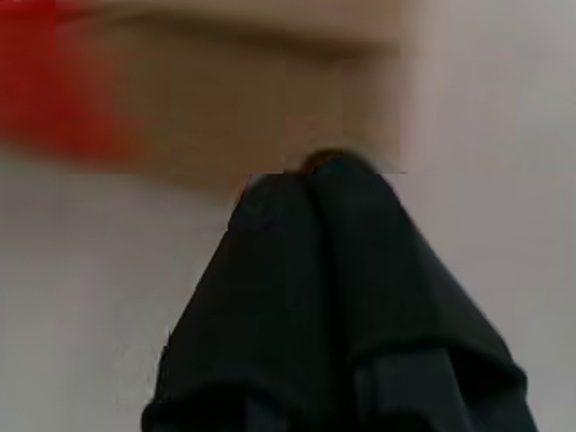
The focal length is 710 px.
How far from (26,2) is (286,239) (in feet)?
0.216

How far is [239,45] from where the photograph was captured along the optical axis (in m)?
0.109

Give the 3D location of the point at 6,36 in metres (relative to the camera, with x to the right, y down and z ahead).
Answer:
(-0.048, -0.031, 0.117)

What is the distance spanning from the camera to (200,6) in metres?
0.105

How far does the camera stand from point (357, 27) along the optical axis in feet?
0.342

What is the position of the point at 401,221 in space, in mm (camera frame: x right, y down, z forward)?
(11, 0, 73)

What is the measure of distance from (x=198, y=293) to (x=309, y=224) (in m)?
0.014

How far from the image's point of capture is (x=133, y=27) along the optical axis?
0.109 m

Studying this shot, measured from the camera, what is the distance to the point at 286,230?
0.242ft

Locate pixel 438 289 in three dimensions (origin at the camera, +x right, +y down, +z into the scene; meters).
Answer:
(0.014, 0.007, 0.067)

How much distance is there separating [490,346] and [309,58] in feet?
0.192

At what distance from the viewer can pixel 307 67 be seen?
110 millimetres

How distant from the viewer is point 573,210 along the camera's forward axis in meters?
0.150

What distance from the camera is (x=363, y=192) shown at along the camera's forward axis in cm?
7.8

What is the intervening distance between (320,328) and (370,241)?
11mm

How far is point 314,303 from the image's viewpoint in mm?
67
